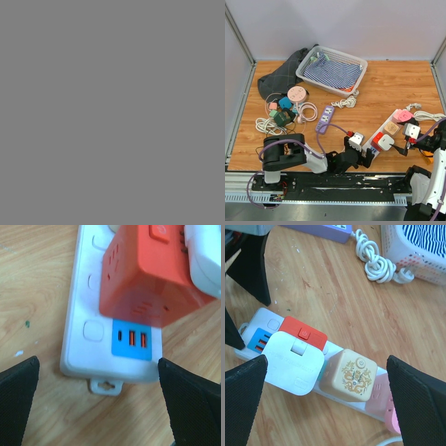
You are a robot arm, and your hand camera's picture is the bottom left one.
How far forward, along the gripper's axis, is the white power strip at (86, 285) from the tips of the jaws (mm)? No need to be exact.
49
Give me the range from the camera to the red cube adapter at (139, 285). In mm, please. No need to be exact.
109
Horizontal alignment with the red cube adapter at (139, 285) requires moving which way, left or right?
right
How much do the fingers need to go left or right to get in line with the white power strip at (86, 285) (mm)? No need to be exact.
10 left
